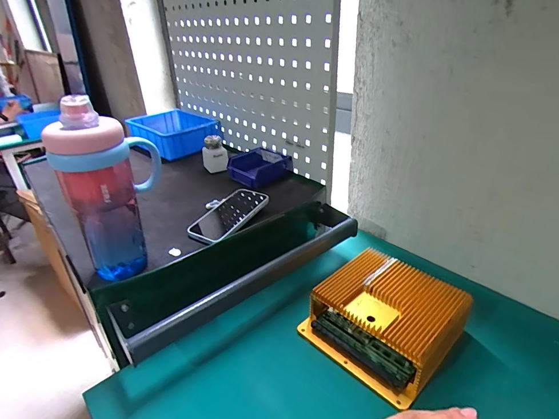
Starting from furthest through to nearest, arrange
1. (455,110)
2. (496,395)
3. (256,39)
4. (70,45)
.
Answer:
(70,45)
(256,39)
(455,110)
(496,395)

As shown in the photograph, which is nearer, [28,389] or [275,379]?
[275,379]

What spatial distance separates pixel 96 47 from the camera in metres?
1.567

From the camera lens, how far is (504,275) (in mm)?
577

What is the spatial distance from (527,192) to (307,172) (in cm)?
39.0

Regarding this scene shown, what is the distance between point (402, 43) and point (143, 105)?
3.941ft

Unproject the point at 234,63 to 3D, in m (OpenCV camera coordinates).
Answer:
(-0.103, -0.336, 0.783)

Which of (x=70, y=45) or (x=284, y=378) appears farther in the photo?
(x=70, y=45)

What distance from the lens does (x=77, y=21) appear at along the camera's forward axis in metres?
1.456

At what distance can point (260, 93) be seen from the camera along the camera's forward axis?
0.770m

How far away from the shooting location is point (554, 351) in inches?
18.83

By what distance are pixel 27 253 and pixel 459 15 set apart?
2386 mm

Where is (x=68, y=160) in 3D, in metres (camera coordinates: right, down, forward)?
(-0.237, -0.055, 0.383)

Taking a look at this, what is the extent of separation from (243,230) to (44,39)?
2541mm

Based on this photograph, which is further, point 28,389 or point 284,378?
point 28,389

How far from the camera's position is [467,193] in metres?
0.578

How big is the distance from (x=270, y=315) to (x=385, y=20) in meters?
0.535

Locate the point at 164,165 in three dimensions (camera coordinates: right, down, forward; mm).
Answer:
(-290, -111, 866)

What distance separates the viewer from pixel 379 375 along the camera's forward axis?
456 mm

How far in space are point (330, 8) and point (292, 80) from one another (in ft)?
0.504

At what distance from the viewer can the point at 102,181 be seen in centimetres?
40.5

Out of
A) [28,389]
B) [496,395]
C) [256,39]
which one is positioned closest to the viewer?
[496,395]

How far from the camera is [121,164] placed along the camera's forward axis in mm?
422
